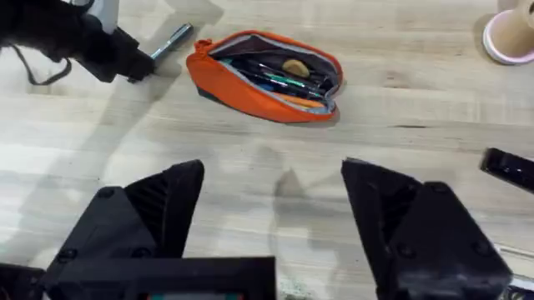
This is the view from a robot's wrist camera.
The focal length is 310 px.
how long the bag is? 20.9 cm
From this photo, how wide is the bag? 11.4 cm
